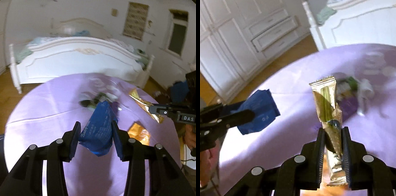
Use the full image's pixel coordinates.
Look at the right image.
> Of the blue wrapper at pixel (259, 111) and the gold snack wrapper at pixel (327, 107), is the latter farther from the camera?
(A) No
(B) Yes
(A)
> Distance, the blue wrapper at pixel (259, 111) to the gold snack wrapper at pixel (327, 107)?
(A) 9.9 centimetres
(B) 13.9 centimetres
(A)
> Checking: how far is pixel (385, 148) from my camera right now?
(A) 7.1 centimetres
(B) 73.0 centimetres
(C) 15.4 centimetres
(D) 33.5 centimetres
(C)
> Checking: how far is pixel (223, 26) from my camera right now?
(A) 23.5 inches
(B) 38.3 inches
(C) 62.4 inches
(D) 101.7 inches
(C)
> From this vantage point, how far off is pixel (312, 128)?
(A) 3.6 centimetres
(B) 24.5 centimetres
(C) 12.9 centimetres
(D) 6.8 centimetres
(B)
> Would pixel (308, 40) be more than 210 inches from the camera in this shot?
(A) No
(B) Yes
(A)
